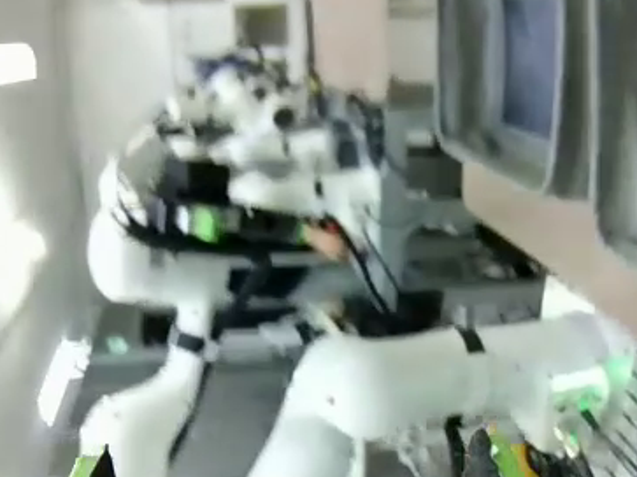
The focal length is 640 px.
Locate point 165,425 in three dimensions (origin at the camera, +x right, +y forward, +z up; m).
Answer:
(-0.188, 0.757, -0.232)

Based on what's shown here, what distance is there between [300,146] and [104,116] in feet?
13.67

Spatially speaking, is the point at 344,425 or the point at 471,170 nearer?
the point at 344,425

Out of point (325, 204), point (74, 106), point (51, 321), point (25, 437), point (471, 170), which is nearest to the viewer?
point (471, 170)

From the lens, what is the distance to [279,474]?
2.432 ft

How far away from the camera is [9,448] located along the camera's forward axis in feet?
11.26

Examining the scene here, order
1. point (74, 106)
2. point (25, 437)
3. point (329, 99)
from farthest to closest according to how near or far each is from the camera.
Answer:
point (74, 106) > point (25, 437) > point (329, 99)

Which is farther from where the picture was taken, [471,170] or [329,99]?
[329,99]

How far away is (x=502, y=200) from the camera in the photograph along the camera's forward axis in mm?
791

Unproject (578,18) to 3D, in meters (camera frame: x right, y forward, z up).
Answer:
(0.218, 0.484, 0.184)

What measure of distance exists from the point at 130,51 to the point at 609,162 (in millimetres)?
6106

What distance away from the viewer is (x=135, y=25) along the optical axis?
19.304ft

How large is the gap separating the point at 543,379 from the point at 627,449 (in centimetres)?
14.6

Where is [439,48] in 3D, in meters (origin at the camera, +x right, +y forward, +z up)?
(0.150, 0.755, 0.233)

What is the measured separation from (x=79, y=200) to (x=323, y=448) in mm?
5597

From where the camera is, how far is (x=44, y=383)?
4240 millimetres

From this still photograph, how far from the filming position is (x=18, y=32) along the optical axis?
434.0 centimetres

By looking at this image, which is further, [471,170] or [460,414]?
[471,170]

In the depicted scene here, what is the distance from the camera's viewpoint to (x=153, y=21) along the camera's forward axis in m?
5.91

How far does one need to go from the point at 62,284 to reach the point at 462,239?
12.893ft

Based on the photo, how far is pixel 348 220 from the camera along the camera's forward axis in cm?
188.7

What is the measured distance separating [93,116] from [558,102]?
606.9 cm

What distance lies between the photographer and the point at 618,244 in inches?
17.27
